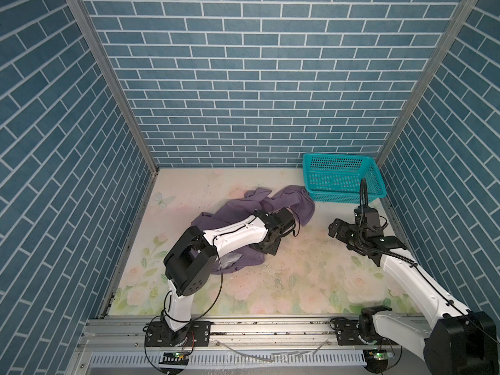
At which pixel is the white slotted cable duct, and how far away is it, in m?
(342, 358), 0.715 m
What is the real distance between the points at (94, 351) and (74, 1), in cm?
107.1
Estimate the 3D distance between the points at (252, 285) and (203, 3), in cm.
95.3
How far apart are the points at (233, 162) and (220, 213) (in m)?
0.366
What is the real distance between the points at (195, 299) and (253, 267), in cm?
23.3
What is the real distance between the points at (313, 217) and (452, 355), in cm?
67.0
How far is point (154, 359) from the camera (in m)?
0.713
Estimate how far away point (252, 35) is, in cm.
78.7
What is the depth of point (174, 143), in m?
1.141
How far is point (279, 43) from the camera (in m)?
0.809
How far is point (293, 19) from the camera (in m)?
0.752
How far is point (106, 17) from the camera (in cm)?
75.3
